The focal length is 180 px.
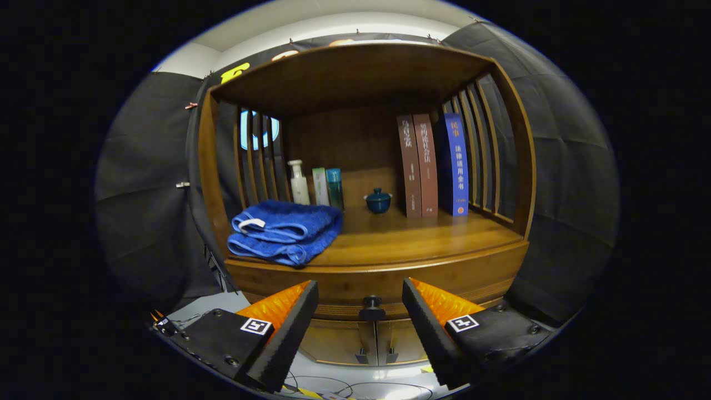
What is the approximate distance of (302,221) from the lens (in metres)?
0.27

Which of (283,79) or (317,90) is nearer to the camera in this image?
(283,79)

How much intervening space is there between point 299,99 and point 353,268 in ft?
1.48

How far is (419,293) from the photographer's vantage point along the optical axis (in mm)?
112

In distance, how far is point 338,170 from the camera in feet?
1.47

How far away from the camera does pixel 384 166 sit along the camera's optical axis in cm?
53.6

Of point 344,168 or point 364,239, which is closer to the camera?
point 364,239

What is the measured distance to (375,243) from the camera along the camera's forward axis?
0.958 ft

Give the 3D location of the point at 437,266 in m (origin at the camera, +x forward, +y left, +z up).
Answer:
(0.212, -0.102, -0.089)

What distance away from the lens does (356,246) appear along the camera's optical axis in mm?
287

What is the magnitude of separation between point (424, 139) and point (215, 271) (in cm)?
166.4

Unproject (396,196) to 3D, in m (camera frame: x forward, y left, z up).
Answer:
(0.555, -0.113, 0.038)

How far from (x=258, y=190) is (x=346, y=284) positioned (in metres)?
0.33

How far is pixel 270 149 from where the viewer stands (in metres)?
0.45

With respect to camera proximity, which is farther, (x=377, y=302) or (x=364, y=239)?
(x=364, y=239)

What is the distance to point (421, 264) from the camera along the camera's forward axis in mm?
218

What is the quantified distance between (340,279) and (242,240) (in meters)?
0.18

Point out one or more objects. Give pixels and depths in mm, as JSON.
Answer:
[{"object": "pale green box", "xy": [320, 186], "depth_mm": 470}, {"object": "folded blue towel", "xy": [286, 230], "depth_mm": 266}, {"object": "white pump bottle", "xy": [299, 182], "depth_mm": 456}, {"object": "small dark lidded cup", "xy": [378, 201], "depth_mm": 441}, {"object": "small dark knob", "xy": [371, 307], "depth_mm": 214}]
